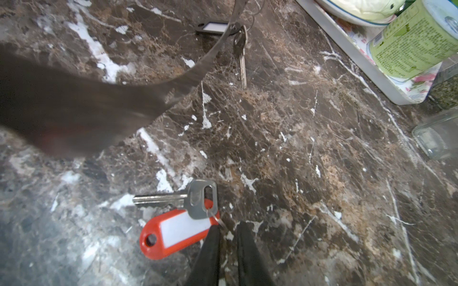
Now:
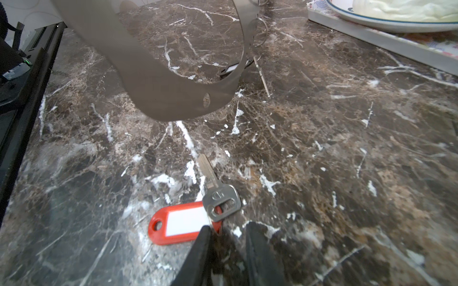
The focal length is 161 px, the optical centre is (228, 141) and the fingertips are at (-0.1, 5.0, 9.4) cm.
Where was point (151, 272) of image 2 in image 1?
out of view
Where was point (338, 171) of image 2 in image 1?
[298, 160]
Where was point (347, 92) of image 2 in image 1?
[300, 78]
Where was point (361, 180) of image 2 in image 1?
[312, 165]
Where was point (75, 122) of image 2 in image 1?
out of view
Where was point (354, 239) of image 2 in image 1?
[309, 213]
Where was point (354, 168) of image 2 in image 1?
[307, 156]
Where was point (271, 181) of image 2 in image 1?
[251, 179]
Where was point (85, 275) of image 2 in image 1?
out of view
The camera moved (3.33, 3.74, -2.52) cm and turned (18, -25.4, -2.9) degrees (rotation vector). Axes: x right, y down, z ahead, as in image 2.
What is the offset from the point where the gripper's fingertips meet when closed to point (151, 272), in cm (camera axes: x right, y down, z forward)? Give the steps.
Same point in image 1: out of view, so can't triangulate
Estimated depth ≈ 9.3 cm
Right of the camera ≈ -4.5 cm
Down from the camera ≈ 7.2 cm
Offset = (right, down, depth) − fingertips = (-4.5, 7.2, 9.3) − (-0.1, 5.0, 9.4) = (-4.4, 2.2, -0.1) cm
Between the fingers? no
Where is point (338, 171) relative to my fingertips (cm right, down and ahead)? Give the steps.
Same point in image 1: (298, 160)
Lens distortion: small
With the camera's turn undone = (298, 160) rotated by (-18, 25.4, 2.9) degrees = (429, 246)
Shift in x = 429 − 338 = 91 px
Pixels from centre = 429 − 228 = 201 px
Depth = (focal length × move right − pixels from centre × move ahead) / shift = (161 × 3.33 − 201 × (-2.52)) / 91 = (536.13 − (-506.52)) / 91 = 1042.65 / 91 = 11.5 cm
Right of the camera = (x − centre x) × depth / focal length = (338 − 228) × 11.5 / 161 = 7.9 cm
Down from the camera = (y − centre y) × depth / focal length = (171 − 141) × 11.5 / 161 = 2.1 cm
Offset = (right, down, depth) − fingertips = (7.9, 2.1, 11.5) − (-0.1, 5.0, 9.4) = (8.0, -2.9, 2.1) cm
Between the fingers? no
